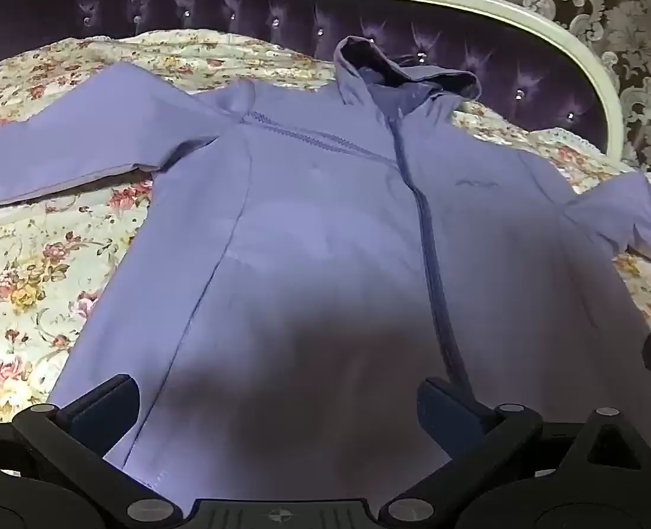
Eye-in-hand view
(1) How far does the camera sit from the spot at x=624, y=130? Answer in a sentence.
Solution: I'd say 64.1 cm.
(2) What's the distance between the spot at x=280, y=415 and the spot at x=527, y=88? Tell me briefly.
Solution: About 67.2 cm, straight-line.
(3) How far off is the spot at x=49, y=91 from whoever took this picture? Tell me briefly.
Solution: 41.4 cm from the camera.
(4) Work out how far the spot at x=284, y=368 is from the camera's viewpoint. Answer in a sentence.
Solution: It's 21.8 cm away.
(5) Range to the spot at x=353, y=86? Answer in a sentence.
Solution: It's about 50.4 cm away.
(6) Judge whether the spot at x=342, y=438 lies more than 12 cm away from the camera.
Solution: Yes
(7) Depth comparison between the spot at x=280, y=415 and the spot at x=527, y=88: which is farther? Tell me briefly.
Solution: Probably the spot at x=527, y=88.
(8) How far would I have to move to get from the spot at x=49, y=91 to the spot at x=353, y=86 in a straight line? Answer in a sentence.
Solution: I'd say 36.1 cm.
